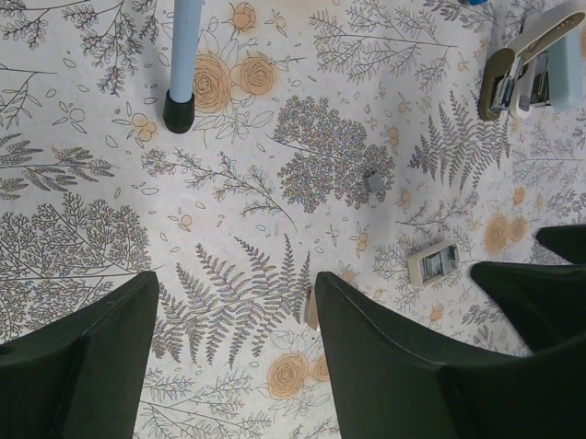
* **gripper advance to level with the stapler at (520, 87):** 11 in
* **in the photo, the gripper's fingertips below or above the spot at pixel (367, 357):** above
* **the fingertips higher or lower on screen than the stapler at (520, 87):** lower
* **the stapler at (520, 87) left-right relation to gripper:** right
